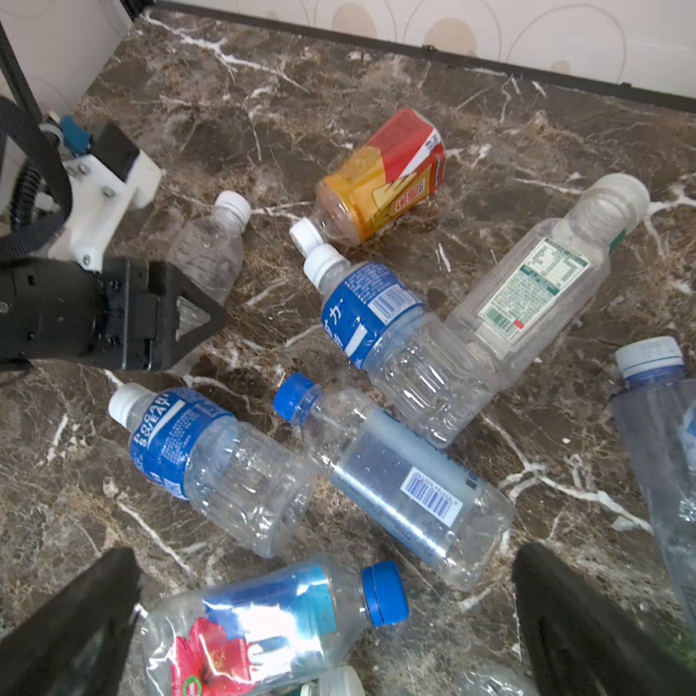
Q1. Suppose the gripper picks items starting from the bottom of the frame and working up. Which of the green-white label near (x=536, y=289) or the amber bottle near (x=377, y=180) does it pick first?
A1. the green-white label

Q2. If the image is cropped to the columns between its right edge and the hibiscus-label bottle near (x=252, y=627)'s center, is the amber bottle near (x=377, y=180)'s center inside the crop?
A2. yes

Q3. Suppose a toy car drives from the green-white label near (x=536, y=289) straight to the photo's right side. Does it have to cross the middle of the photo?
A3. no

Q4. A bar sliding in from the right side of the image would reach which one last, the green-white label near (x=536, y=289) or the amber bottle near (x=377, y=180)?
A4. the amber bottle

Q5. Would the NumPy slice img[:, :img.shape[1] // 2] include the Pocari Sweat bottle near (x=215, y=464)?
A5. yes

